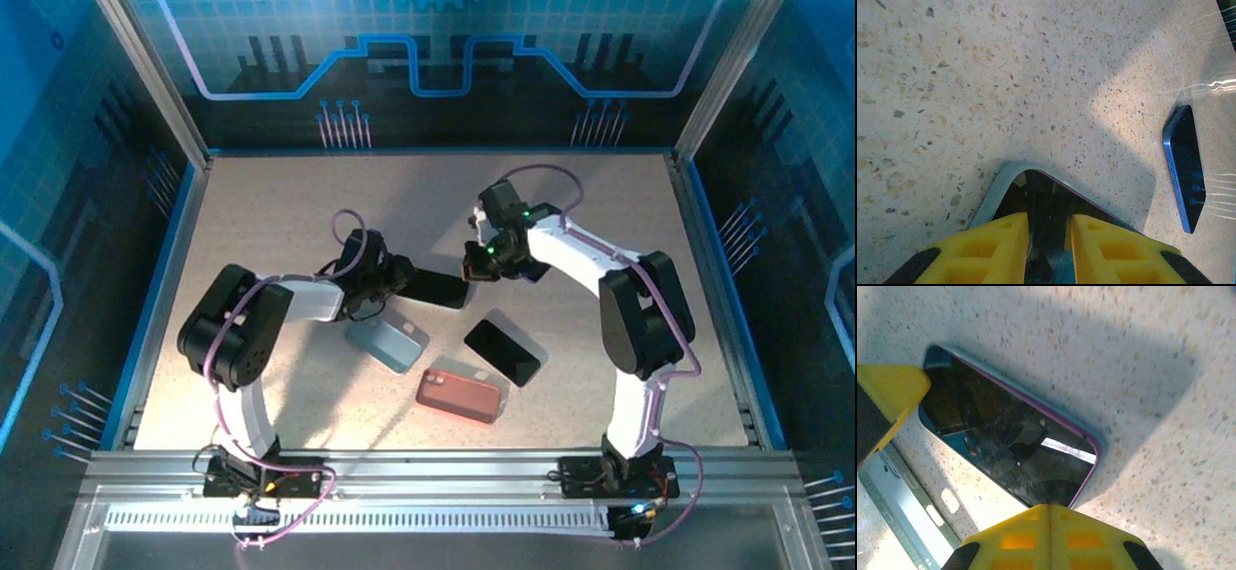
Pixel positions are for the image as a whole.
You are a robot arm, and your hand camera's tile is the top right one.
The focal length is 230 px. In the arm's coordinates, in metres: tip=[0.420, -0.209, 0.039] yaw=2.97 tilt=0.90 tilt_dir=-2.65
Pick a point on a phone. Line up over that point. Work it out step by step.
Phone: at (1046, 195)
Where the gripper would land: (1012, 213)
Error right in the picture: about 0.011 m
Error up in the picture: about 0.009 m
Picture right, in the arm's axes = (cos(yaw), sin(yaw)) = (cos(2.97), sin(2.97)) = (-0.985, 0.171)
Picture up, in the arm's axes = (-sin(yaw), cos(yaw)) = (-0.171, -0.985)
Move = error right * picture right + error up * picture up = 0.011 * (-0.985, 0.171) + 0.009 * (-0.171, -0.985) = (-0.012, -0.007) m
Target = tip + move = (0.420, -0.209) + (-0.012, -0.007) = (0.408, -0.216) m
Length of the move = sqrt((-0.012)^2 + (-0.007)^2) = 0.014 m
Lined up to begin with (within 0.02 m)? 0.014 < 0.02, so yes
